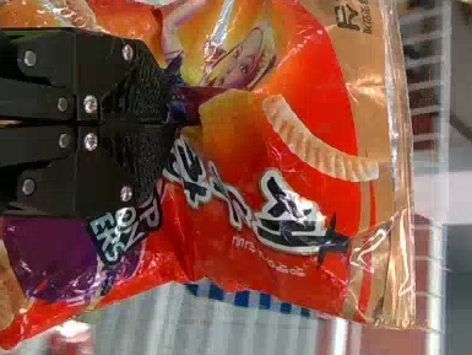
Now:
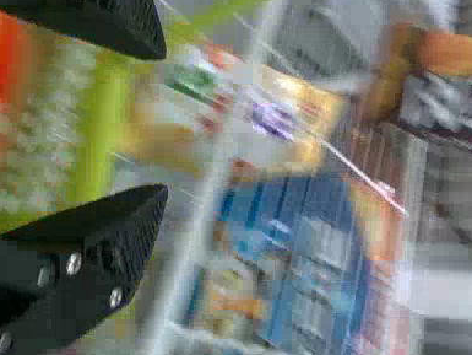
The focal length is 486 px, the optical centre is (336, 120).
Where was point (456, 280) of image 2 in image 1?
[466, 179]
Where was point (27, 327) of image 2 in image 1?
on the gripper
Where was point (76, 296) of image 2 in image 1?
on the gripper
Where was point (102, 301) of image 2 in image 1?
on the gripper
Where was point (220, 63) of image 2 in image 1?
out of view
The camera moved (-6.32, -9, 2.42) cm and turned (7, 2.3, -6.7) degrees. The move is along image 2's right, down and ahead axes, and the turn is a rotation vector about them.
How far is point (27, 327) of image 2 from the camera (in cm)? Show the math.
In image 1: it moves with the camera, so can't triangulate
Depth ≈ 10.3 cm
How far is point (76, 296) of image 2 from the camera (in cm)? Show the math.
In image 1: it moves with the camera, so can't triangulate
Depth ≈ 11.7 cm
